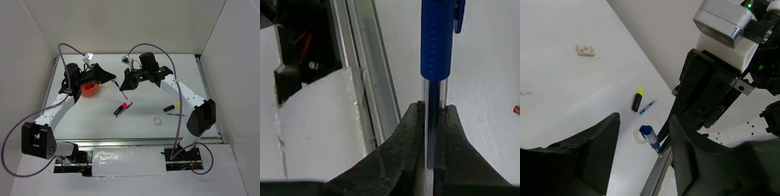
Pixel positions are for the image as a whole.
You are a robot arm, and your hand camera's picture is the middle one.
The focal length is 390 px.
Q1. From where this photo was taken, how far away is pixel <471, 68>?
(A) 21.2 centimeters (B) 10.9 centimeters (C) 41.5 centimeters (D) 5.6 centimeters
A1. C

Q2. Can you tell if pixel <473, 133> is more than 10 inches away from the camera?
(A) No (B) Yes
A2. B

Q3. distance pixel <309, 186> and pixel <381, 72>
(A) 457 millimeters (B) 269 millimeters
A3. A

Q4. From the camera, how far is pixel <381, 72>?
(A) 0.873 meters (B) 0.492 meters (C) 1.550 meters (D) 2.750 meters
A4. B

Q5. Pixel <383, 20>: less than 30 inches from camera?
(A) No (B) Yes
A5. B

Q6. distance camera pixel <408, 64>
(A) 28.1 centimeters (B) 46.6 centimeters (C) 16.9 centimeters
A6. B

